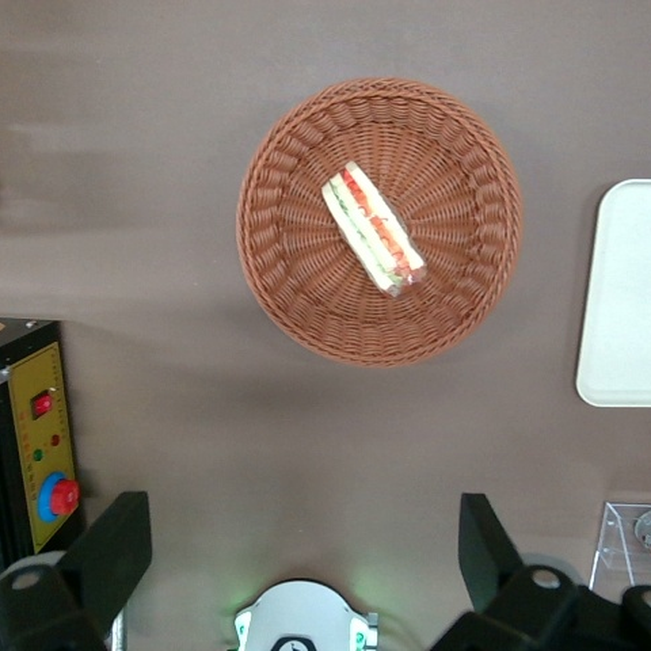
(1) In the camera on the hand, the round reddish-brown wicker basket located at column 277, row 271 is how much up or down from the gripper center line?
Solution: 48 mm up
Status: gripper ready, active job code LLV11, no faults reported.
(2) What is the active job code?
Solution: LLV11
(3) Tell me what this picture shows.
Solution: A sandwich lies in a round wicker basket on a grey-brown surface, with part of a white tray to the right, a black and yellow control panel to the left, and black gripper parts along the bottom.
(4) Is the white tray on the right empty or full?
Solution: The part of the white tray in view is empty.
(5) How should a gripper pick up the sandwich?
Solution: Grip it gently by its sides so the soft bread and filling aren't squashed.
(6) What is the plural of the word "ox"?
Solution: Oxen
